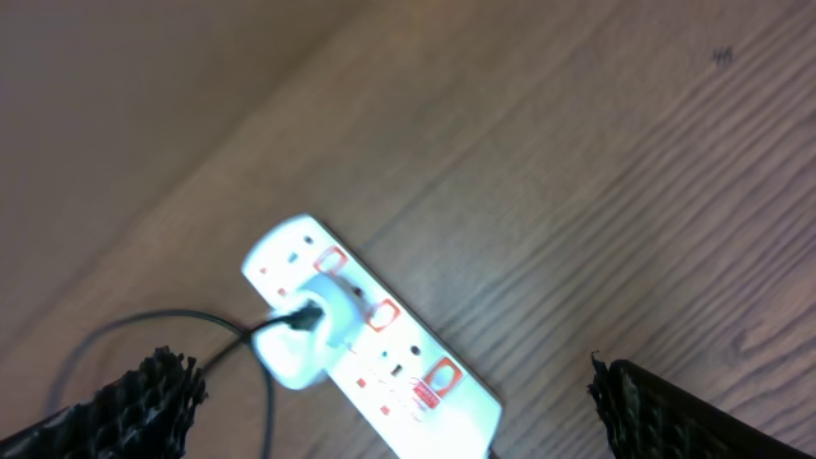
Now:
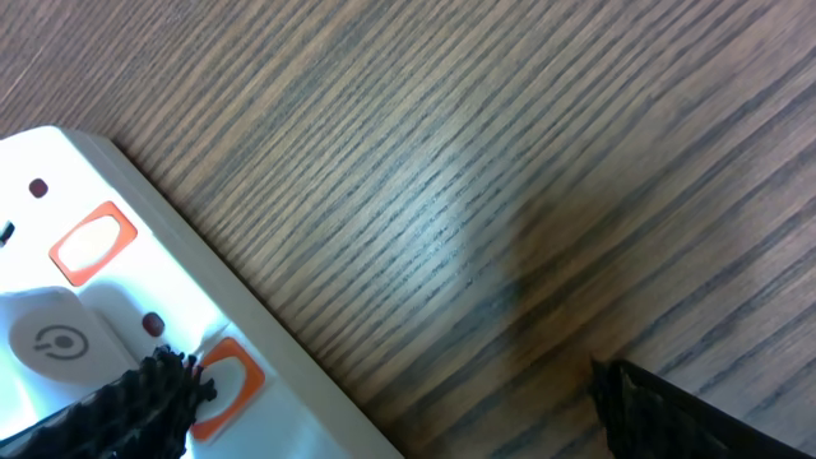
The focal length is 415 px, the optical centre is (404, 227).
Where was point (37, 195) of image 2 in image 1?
[307, 243]
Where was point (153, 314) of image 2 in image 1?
[358, 288]
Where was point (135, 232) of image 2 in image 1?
[347, 259]
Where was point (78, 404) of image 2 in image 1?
on the gripper
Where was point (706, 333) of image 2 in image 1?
[568, 297]
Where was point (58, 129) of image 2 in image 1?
[313, 217]
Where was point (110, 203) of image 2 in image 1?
[335, 246]
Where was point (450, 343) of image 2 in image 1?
[473, 305]
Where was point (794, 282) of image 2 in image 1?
[596, 277]
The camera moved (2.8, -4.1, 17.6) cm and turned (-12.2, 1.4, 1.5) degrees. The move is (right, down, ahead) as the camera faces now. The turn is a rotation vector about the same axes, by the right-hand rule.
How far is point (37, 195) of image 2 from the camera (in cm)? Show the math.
Same point in image 1: (307, 243)
Lens distortion: small
Corrected for the turn = (307, 243) rotated by (12.2, -1.4, -1.5) degrees = (294, 156)
Shift in x = 294 − 37 = 257 px
Pixels from centre = 294 − 404 = -110 px
Depth = (focal length × move right − pixels from centre × move ahead) / shift = (415 × 2.8 − (-110) × 17.6) / 257 = (1162 − (-1936)) / 257 = 3098 / 257 = 12.1 cm
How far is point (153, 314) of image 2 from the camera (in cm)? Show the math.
Same point in image 1: (358, 288)
Lens distortion: small
Corrected for the turn = (358, 288) rotated by (12.2, -1.4, -1.5) degrees = (349, 201)
Shift in x = 349 − 153 = 196 px
Pixels from centre = 349 − 404 = -55 px
Depth = (focal length × move right − pixels from centre × move ahead) / shift = (415 × 2.8 − (-55) × 17.6) / 196 = (1162 − (-968)) / 196 = 2130 / 196 = 10.9 cm
